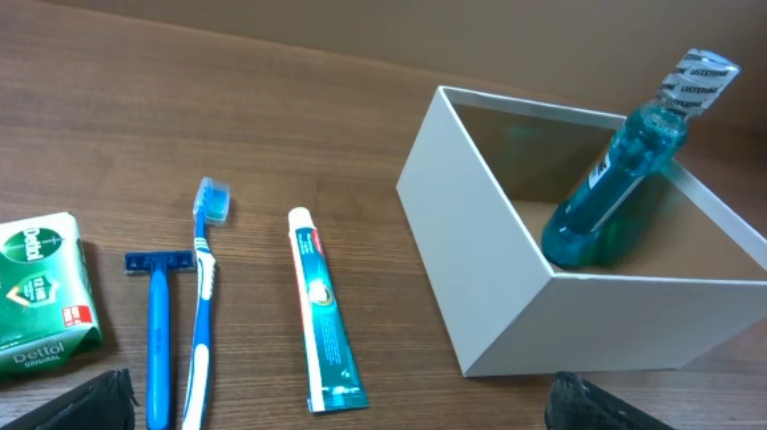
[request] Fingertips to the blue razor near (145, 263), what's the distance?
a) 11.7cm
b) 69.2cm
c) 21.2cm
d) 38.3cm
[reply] c
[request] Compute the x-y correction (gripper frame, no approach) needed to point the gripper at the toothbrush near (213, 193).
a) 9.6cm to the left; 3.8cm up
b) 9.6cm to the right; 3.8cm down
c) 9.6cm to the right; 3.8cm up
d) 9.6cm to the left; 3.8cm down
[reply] d
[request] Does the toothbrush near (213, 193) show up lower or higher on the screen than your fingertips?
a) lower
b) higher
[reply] b
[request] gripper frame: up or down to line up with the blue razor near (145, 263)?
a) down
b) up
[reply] a
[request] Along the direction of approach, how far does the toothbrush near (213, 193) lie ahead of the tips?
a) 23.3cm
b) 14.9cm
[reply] a
